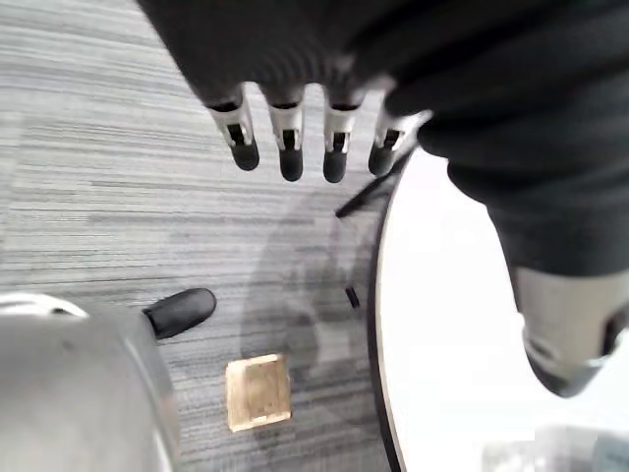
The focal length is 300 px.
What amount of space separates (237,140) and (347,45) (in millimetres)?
81

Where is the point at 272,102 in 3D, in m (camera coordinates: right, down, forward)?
(-0.019, -0.054, 0.112)

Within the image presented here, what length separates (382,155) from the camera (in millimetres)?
148

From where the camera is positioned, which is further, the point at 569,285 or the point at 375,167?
the point at 375,167

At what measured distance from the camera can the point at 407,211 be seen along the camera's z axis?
0.37 meters

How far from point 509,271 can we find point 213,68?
0.323 feet

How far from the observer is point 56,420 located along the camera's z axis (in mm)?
146

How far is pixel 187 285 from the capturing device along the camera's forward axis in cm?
55.5

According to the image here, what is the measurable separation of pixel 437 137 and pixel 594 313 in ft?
0.22

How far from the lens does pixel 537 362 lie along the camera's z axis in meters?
0.12

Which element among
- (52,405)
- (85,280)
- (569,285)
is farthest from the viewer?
(85,280)

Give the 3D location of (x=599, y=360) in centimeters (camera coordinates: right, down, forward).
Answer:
(10.0, 4.2, 10.7)

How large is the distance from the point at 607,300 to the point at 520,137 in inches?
2.27

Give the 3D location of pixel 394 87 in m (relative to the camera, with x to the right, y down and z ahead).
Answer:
(0.017, -0.038, 0.071)

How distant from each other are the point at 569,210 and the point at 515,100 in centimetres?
2.7

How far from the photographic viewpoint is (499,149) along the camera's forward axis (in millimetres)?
63

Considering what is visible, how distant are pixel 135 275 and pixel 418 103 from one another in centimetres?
59.0

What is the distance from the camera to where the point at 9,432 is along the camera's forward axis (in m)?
0.12

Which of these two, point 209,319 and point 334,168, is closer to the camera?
point 334,168

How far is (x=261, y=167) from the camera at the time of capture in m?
0.65

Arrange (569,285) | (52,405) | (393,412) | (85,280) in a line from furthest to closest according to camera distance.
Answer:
1. (85,280)
2. (393,412)
3. (52,405)
4. (569,285)

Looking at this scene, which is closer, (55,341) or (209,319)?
(55,341)

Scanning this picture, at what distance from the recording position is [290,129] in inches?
5.60
